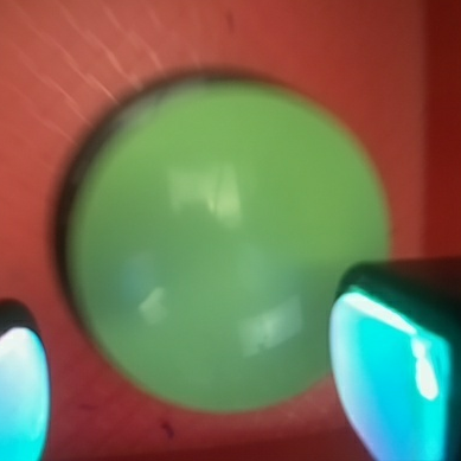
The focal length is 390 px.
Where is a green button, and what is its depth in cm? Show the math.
Location: (224, 250)
Edge pixels: (141, 388), (288, 90)
Size in the image = √((288 - 141)² + (388 - 90)²) = 332 px
Real size ≈ 6.9 cm
Depth = focal length × real size / size in the image = 390 × 6.9 / 332 = 8.1 cm
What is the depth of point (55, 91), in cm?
10.4
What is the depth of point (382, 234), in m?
0.087
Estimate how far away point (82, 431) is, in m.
0.112
